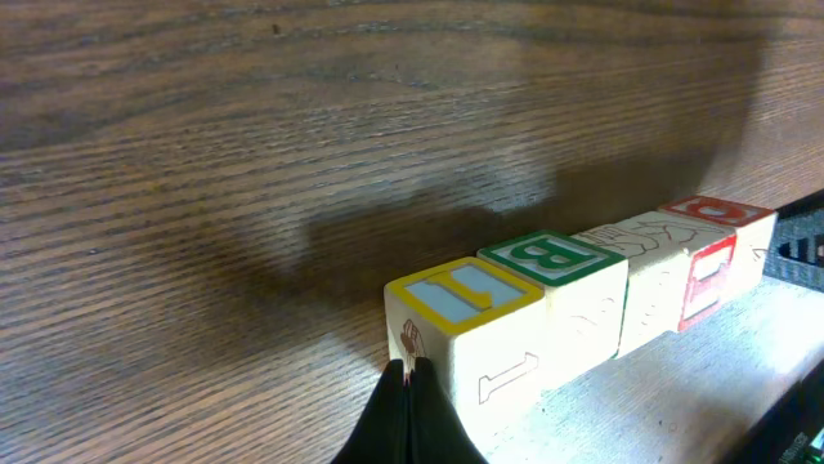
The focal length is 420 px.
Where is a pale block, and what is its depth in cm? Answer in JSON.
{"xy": [580, 271], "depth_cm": 10.6}
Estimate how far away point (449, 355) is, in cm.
8.5
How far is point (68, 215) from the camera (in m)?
0.071
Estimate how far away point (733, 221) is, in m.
0.148
